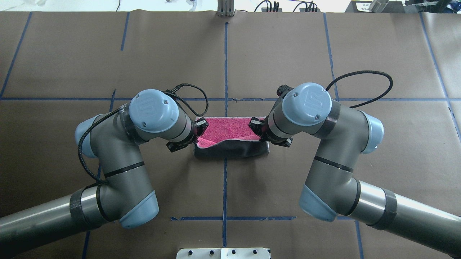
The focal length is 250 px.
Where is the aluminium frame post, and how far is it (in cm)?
(225, 8), 99.2 cm
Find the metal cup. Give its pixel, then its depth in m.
(376, 6), 1.079 m
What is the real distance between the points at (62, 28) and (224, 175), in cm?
87.1
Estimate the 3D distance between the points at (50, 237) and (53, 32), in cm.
87.7
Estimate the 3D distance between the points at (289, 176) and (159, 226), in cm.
42.2
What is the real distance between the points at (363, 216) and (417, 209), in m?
0.096
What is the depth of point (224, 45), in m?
0.980
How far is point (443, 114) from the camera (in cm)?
88.8
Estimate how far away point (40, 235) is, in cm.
44.0
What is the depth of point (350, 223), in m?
0.756
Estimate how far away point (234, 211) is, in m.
0.761
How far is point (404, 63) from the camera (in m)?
0.955
